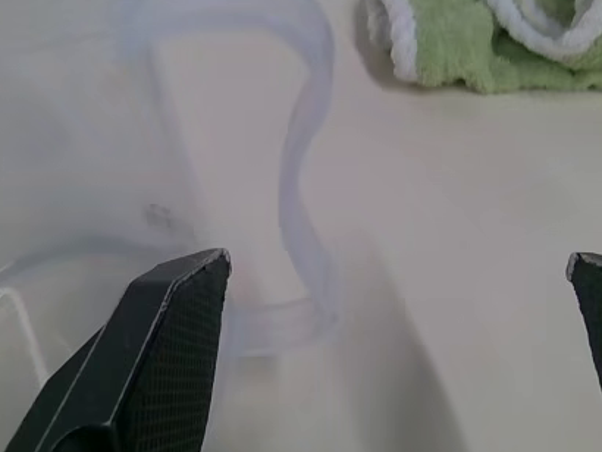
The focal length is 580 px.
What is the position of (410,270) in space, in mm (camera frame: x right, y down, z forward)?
(33, 13, 172)

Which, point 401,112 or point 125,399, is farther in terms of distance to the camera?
point 401,112

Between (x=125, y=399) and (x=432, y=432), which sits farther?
(x=432, y=432)

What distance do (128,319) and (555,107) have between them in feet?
0.712

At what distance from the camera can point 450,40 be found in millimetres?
229

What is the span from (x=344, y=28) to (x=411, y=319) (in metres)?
0.166

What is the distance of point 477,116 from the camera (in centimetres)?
23.2

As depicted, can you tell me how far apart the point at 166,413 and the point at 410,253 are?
0.119m

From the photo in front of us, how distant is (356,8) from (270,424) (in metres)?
0.220

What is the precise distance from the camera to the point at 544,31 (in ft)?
0.761

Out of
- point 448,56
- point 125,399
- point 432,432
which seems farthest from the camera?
point 448,56

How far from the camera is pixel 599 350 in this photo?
0.293 ft

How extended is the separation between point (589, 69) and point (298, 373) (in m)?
0.178

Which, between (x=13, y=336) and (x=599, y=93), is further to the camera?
(x=599, y=93)

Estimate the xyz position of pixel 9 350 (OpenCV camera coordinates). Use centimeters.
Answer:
(-8.0, 3.4, 15.8)

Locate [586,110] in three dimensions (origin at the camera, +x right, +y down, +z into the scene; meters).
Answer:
(0.118, -0.047, 0.236)

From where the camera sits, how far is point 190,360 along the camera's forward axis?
7.8cm

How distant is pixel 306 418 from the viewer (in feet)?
0.469

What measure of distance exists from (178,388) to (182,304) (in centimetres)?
1.1

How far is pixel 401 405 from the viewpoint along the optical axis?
0.145 meters

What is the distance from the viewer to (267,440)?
5.50 inches

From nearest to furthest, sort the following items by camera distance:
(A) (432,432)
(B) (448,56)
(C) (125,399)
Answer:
(C) (125,399)
(A) (432,432)
(B) (448,56)

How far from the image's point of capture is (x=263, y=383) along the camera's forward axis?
0.490 feet
